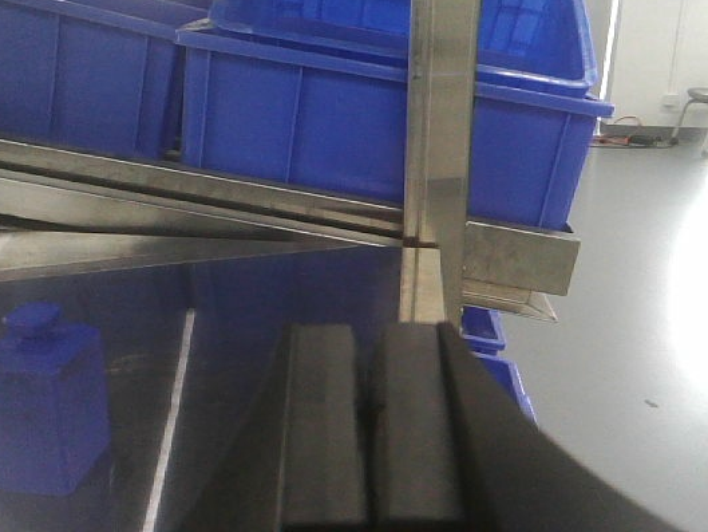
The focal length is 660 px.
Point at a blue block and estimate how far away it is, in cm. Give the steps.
Position in the image: (39, 383)
Endpoints: (25, 304), (54, 495)
Size in pixels = √((54 - 25)² + (495 - 304)²) = 193 px
True size ≈ 9.4 cm
Depth = focal length · true size / size in pixels = 660 · 9.4 / 193 = 32.1 cm
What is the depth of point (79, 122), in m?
0.79
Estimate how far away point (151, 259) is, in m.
0.63
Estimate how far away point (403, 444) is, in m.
0.09
